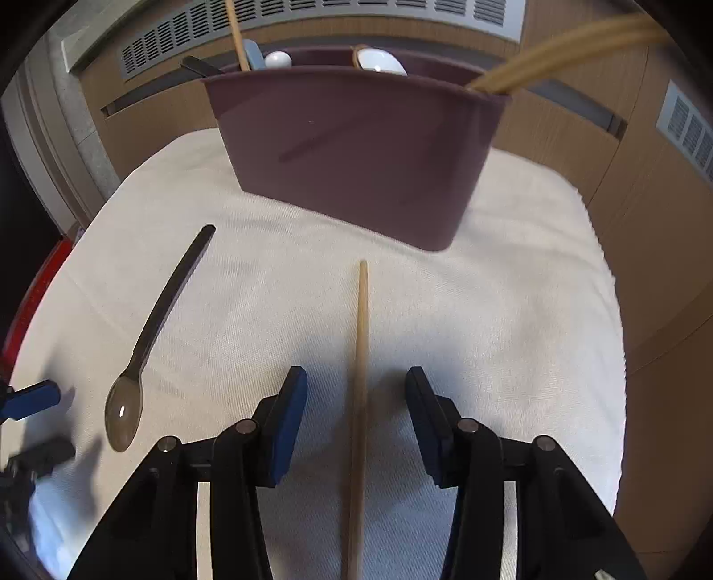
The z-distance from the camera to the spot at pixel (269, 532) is 85 millimetres.
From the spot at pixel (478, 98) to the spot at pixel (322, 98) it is 72 millimetres.
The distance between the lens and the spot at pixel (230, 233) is 177 millimetres.
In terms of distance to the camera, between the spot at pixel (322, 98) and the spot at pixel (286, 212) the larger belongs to the spot at pixel (286, 212).
